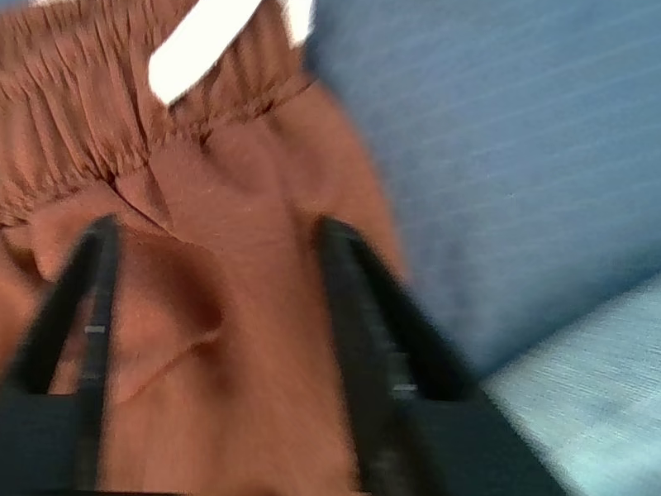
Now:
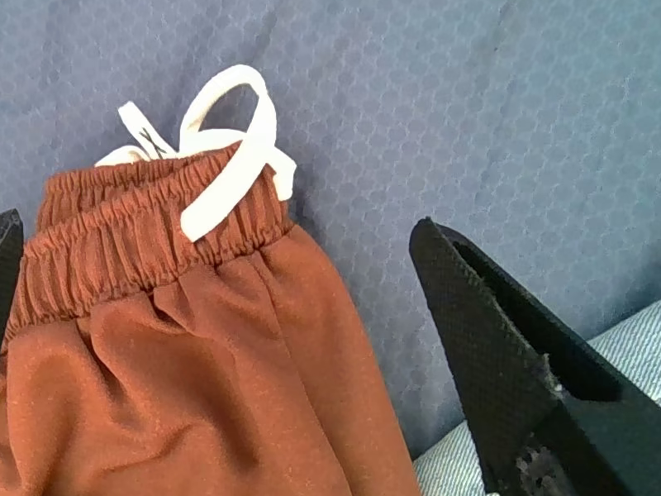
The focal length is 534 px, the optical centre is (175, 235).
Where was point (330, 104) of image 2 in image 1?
out of view
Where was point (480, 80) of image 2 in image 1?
out of view
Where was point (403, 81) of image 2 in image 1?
out of view
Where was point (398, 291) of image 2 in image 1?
[443, 183]
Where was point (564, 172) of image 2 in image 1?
out of view
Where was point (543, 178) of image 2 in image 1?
out of view
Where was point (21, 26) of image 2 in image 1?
out of view
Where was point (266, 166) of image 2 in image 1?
out of view
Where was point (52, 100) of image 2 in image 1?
out of view
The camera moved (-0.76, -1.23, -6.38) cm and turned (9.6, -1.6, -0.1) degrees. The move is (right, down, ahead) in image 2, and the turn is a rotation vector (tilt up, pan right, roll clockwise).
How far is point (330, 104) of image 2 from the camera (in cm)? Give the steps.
In image 1: out of view, so can't triangulate
Depth ≈ 23.0 cm
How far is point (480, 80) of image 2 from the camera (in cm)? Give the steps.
In image 1: out of view, so can't triangulate
Depth ≈ 21.9 cm
